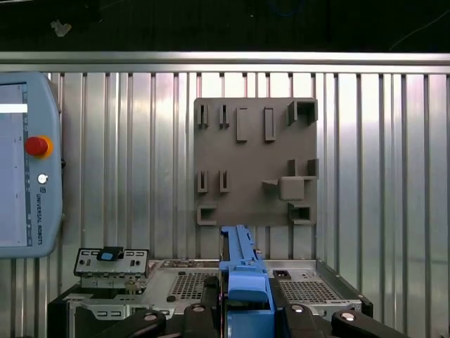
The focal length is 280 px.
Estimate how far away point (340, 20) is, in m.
1.319
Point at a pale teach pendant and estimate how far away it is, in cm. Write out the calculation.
Position in the image: (24, 170)
Edge pixels: (31, 72), (31, 257)
Apparent size = 257 - 72 = 185 px
Physical size ~ 29.2 cm
Depth = focal length * physical size / apparent size = 280 * 29.2 / 185 = 44.2 cm
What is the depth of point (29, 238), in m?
0.433
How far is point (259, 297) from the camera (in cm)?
11.7
